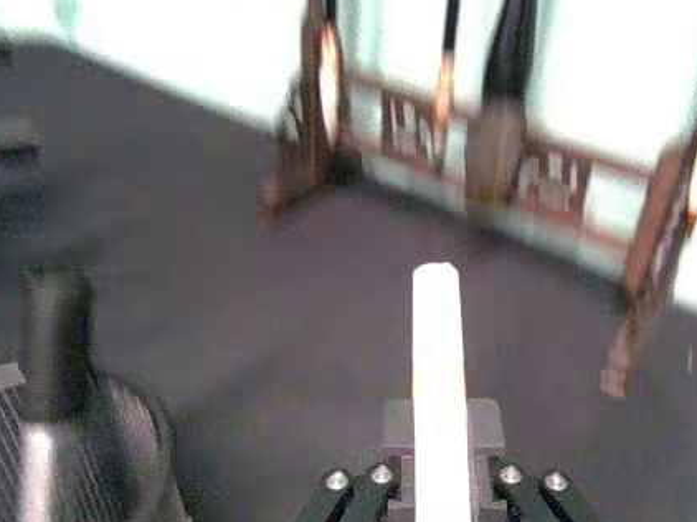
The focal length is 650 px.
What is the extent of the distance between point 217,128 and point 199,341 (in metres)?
0.26

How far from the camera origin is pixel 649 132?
361 mm

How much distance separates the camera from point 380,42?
1.540 feet

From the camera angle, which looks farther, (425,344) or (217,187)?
(217,187)

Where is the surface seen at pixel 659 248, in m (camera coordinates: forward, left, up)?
(0.314, -0.157, 0.006)

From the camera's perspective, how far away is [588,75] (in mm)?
370

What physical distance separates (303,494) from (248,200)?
0.25 metres

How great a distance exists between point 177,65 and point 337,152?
0.859ft

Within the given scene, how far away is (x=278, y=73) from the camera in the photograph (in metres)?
0.56

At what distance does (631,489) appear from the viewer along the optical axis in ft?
0.95

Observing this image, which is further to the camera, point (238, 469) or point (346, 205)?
point (346, 205)

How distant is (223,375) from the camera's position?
35.3 cm

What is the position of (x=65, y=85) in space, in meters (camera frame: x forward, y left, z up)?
(0.655, 0.278, 0.174)

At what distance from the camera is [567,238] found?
0.43 meters

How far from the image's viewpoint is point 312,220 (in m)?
0.47

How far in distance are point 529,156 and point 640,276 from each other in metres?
0.09

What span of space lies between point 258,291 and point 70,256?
0.13 metres

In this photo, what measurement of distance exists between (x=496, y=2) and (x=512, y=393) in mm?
238

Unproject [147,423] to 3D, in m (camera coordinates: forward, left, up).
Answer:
(0.211, 0.061, -0.050)

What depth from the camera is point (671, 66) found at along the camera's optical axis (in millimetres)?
336

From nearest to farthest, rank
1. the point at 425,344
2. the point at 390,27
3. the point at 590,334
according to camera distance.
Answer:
the point at 425,344 < the point at 590,334 < the point at 390,27

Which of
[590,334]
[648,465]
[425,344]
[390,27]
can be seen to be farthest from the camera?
[390,27]

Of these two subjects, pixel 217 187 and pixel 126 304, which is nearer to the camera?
pixel 126 304
